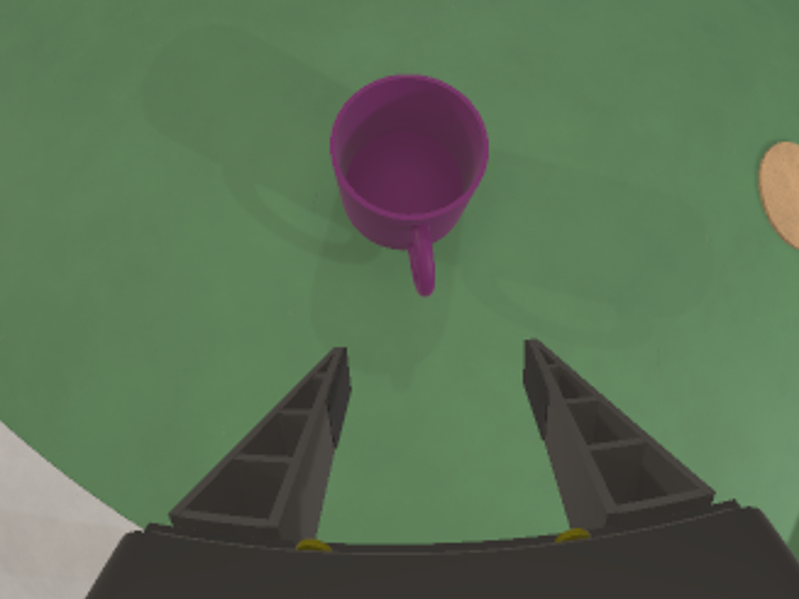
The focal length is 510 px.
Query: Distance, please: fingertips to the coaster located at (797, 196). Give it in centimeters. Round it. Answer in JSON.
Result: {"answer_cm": 42}
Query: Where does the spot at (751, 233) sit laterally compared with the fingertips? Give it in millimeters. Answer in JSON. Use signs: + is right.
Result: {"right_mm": 270}
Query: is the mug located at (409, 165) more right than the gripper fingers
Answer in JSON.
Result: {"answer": false}
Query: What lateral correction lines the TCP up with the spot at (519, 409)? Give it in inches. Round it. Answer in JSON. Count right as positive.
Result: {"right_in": 2}
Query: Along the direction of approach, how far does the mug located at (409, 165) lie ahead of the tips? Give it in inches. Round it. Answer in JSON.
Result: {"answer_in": 9}
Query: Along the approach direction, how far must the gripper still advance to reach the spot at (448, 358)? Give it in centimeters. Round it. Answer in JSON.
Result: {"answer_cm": 18}
